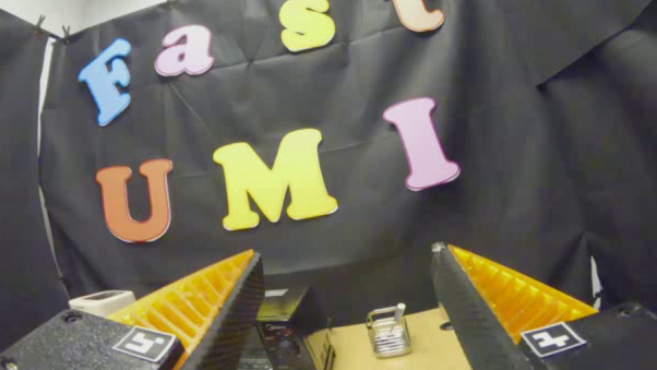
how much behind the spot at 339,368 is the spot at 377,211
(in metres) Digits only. 0.382
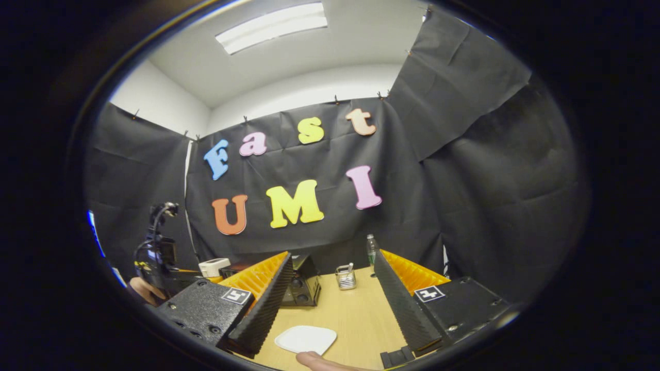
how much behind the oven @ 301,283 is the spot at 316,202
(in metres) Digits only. 0.611
